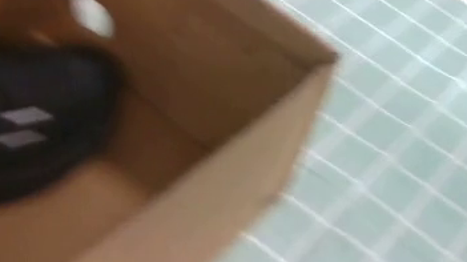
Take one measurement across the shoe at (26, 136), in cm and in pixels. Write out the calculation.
Actual size ≈ 8.7 cm
Opposite edges: (26, 45), (26, 194)
Apparent size = 194 - 45 = 149 px
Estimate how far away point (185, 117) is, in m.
0.509
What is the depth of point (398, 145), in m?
0.583
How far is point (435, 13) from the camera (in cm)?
72.3
